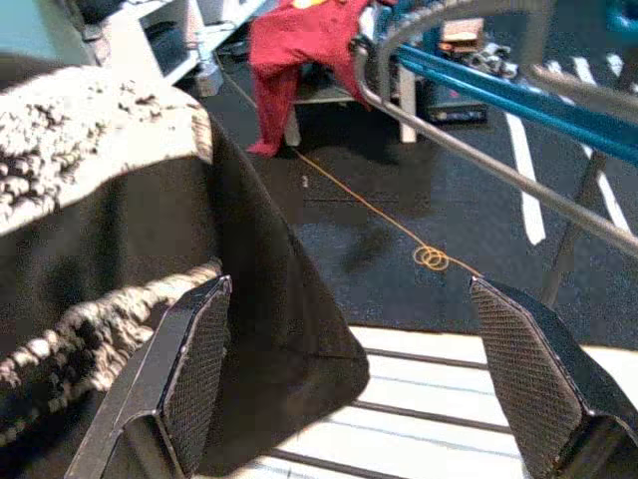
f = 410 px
lens-to-surface at (161, 435) distance ... 7.0 centimetres
camera proximity the surface at (412, 453) vs the surface at (180, 375) ... The surface at (180, 375)
distance camera to the surface at (202, 390) ... 8.2 centimetres
distance from camera to the surface at (126, 421) ... 6.9 centimetres
dist the surface at (180, 375) to the surface at (126, 421) ... 1.2 centimetres
lens-to-surface at (529, 309) distance ... 8.6 centimetres
Distance (the surface at (600, 383), the surface at (161, 435)) ... 7.7 centimetres
